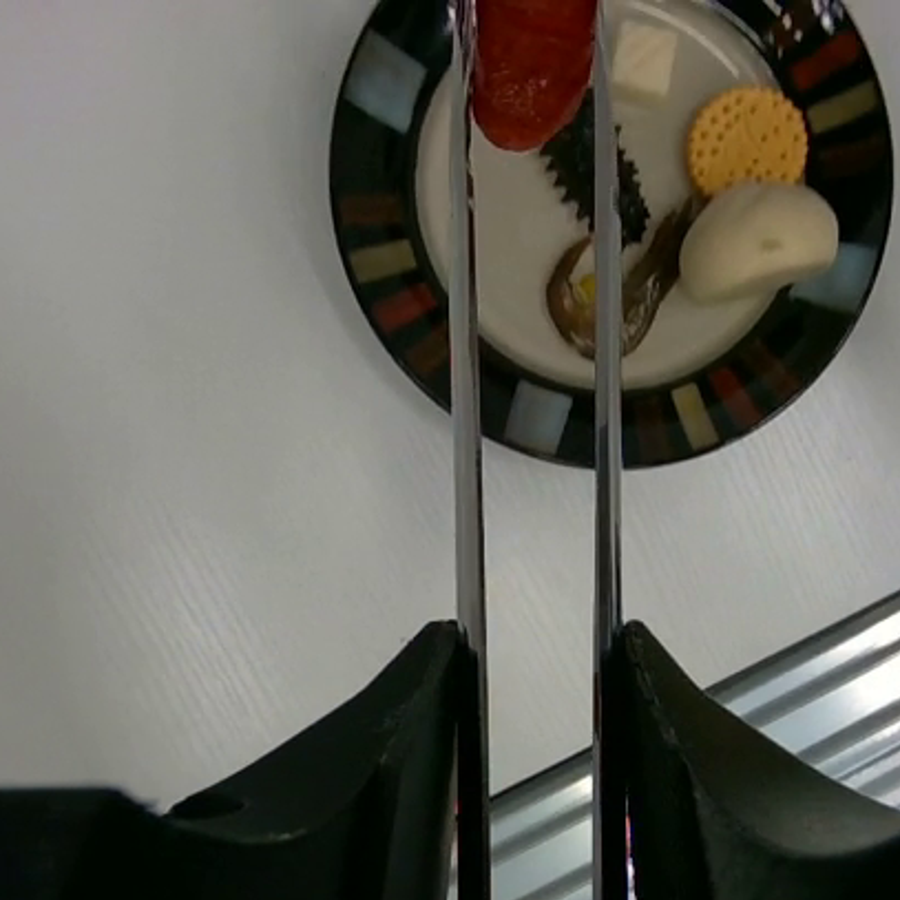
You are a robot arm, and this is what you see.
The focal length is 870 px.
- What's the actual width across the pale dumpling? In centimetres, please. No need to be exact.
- 4 centimetres
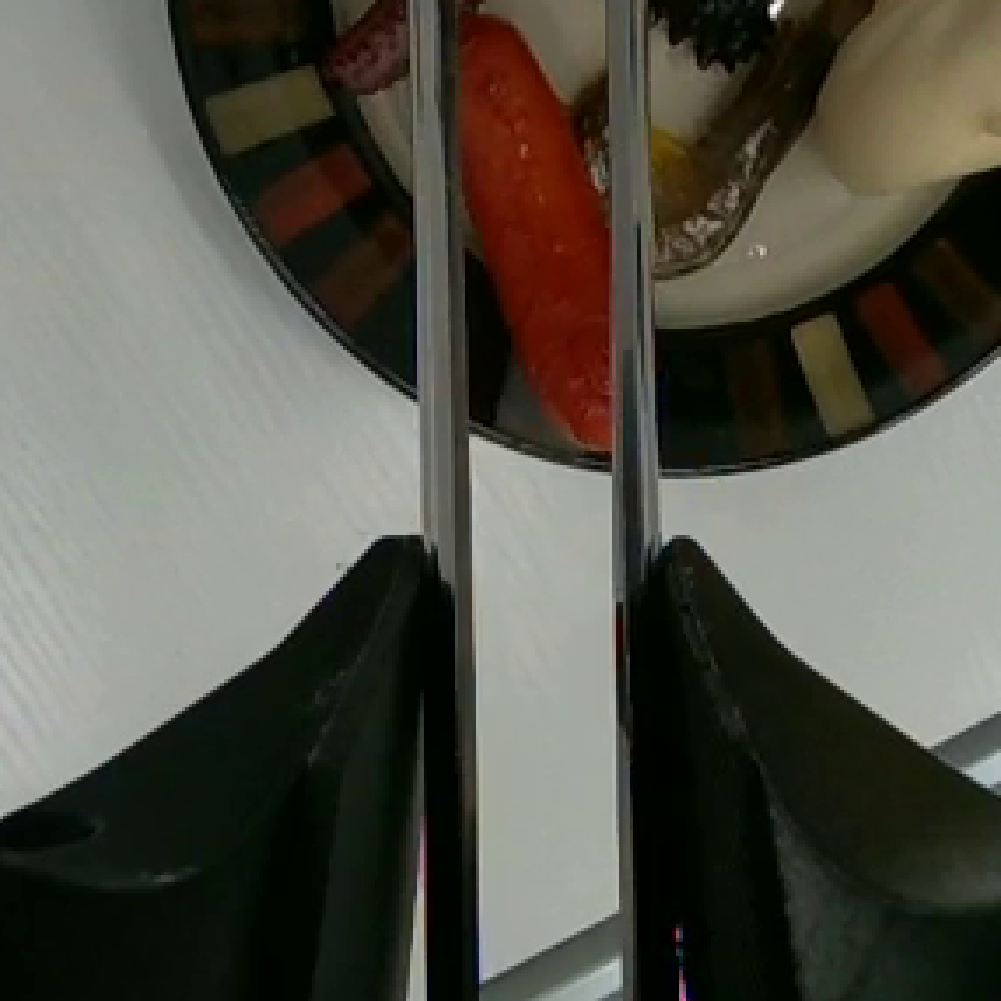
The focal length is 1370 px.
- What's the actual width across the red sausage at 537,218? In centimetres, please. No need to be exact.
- 3 centimetres
